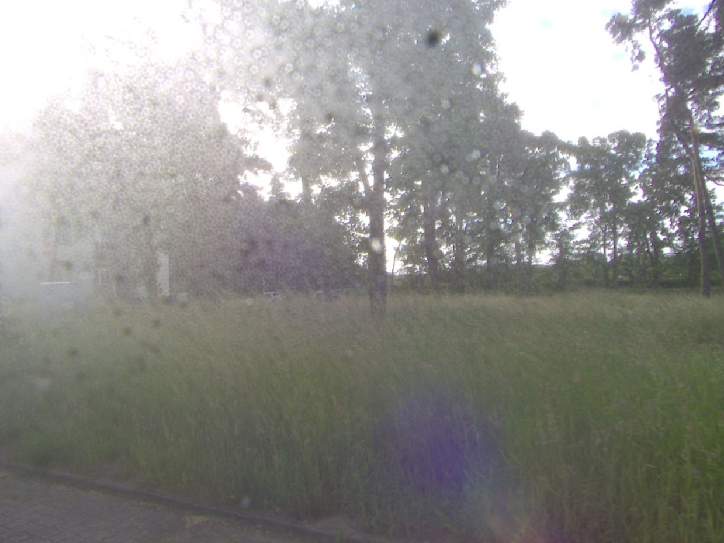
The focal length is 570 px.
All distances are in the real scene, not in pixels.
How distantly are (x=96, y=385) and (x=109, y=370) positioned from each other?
0.40 meters

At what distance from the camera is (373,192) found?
72.3 feet

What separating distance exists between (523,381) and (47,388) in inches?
171

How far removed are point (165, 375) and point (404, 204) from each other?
16.4 m

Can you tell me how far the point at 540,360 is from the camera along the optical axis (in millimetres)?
4197

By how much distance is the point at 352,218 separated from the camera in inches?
884

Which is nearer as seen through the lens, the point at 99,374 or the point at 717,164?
the point at 99,374

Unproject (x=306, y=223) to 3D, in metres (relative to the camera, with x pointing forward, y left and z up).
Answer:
(21.46, 2.10, 1.71)

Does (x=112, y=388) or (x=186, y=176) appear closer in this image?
(x=112, y=388)

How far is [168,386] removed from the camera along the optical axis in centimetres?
476

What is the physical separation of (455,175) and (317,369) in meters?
15.1

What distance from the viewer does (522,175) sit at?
156 feet

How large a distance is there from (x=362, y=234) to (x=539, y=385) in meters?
18.0

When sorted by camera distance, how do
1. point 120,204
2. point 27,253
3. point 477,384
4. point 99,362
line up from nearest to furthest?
point 477,384
point 99,362
point 120,204
point 27,253

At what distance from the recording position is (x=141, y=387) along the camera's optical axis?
5234mm

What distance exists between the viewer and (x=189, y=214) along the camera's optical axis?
2756cm

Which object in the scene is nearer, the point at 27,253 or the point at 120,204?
the point at 120,204

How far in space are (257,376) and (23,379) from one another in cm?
293

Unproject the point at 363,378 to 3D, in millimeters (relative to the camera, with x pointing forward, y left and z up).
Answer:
(3987, -6, -720)

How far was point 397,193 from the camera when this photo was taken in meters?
20.6

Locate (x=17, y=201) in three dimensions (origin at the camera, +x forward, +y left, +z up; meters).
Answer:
(45.22, 27.84, 5.43)

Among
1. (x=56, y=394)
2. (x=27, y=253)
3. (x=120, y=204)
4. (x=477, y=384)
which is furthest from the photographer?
(x=27, y=253)

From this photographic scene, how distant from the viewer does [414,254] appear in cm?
5214
